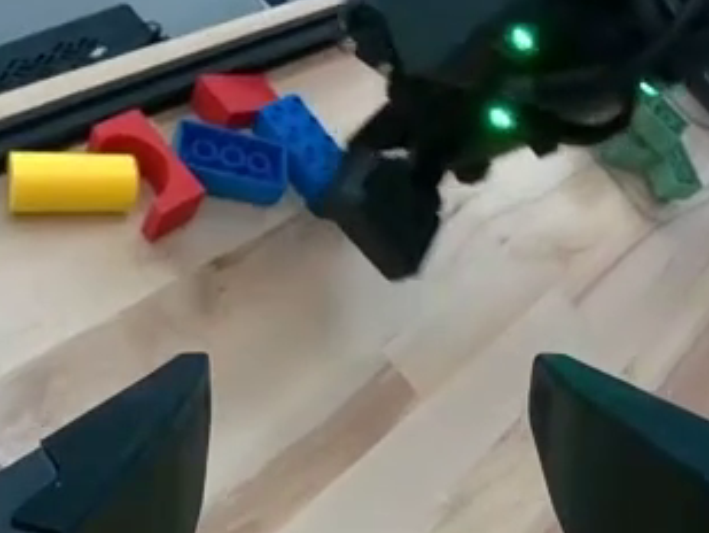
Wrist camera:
Out of the yellow cylinder at x=69, y=184 and point x=44, y=472, which is closer in?
Answer:
Point x=44, y=472
What's the range from the camera to point x=306, y=24? Give it in inches.
Answer:
~19.9 inches
Which has the larger distance to the camera, point x=67, y=263 or point x=655, y=524?
Answer:
Point x=67, y=263
If you stretched a string from the yellow cylinder at x=69, y=184 straight to point x=306, y=24, how long would it be? Give it in inches.
Answer:
~8.8 inches
How far is point x=134, y=350 from point x=44, y=472? Give it in inches.
Answer:
~11.9 inches
